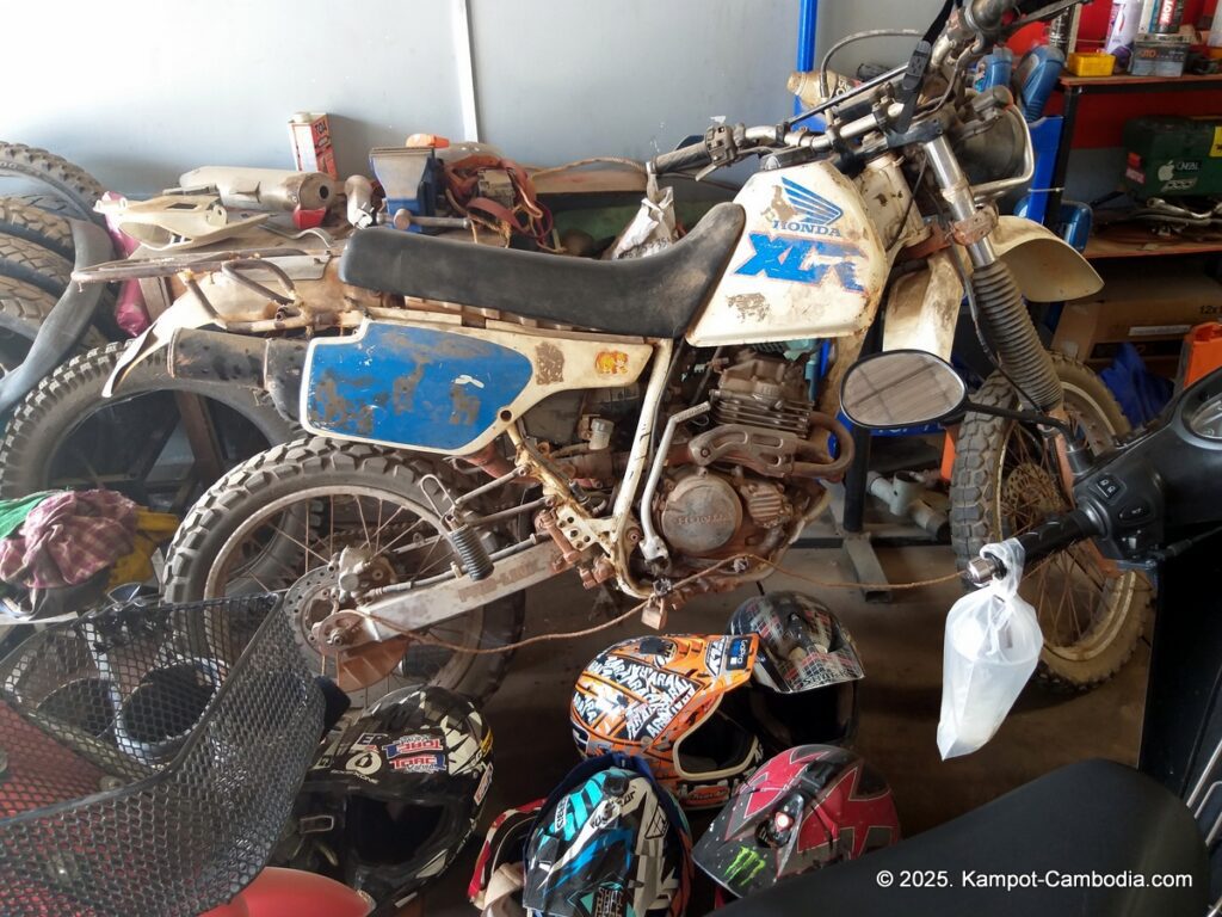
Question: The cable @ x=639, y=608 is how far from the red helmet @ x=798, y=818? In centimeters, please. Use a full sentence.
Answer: distance from the red helmet @ x=798, y=818 to the cable @ x=639, y=608 is roughly 53 centimetres

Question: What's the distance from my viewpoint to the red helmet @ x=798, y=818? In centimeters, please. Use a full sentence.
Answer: In this image, the depth of the red helmet @ x=798, y=818 is roughly 162 centimetres.

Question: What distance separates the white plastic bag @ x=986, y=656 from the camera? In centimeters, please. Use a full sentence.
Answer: The z-distance from the camera to the white plastic bag @ x=986, y=656 is 143 centimetres.

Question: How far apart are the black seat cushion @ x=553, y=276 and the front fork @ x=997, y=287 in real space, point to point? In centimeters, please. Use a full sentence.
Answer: The black seat cushion @ x=553, y=276 and the front fork @ x=997, y=287 sit about 76 centimetres from each other.

